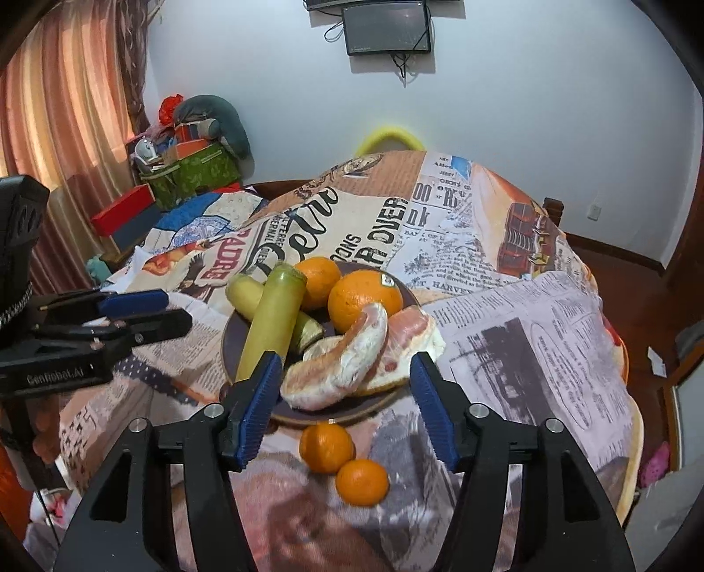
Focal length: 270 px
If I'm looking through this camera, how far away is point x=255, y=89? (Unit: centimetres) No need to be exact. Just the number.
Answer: 121
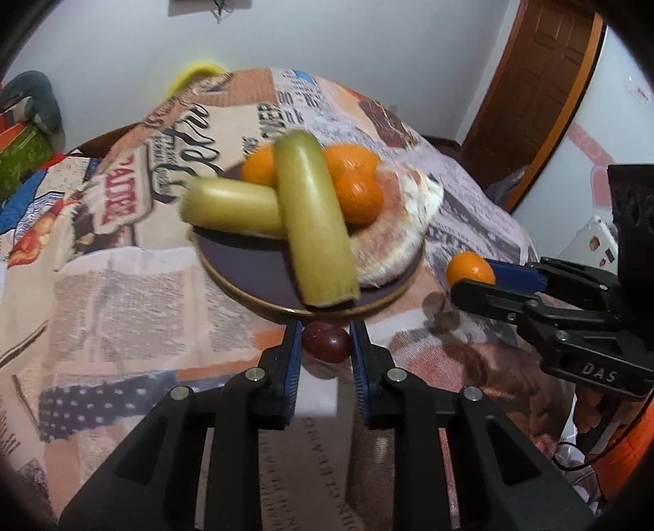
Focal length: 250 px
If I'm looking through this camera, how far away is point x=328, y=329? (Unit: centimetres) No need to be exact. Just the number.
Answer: 11
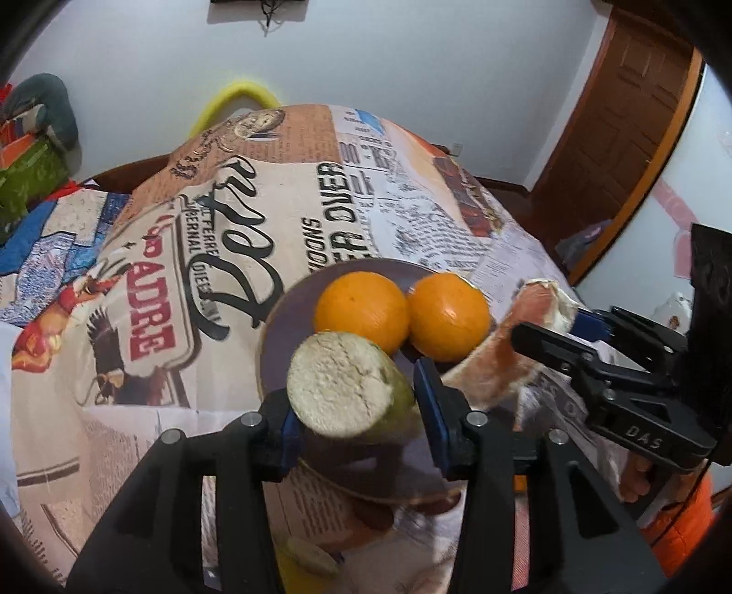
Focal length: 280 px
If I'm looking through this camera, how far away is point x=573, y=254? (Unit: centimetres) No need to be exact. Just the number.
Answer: 138
